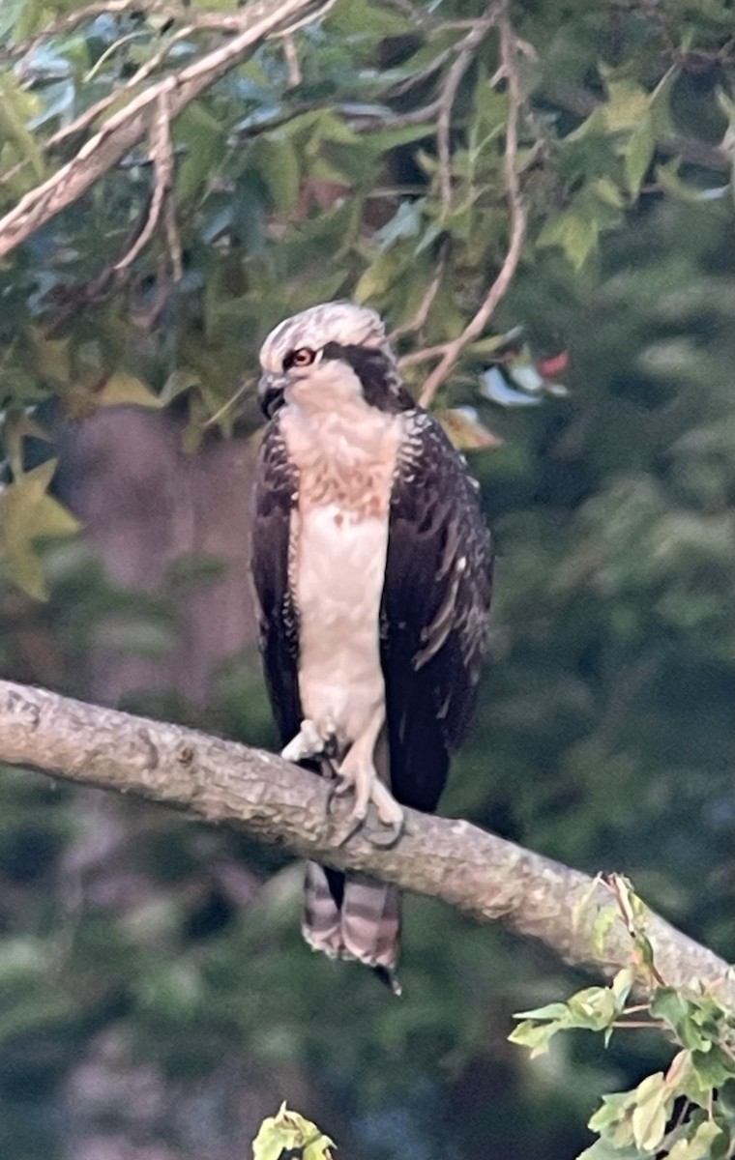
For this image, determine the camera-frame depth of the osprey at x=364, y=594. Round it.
Estimated at 2.00 metres.
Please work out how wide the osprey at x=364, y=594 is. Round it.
I'd say 0.18 metres.
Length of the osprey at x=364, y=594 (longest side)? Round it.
Estimated 0.53 metres.
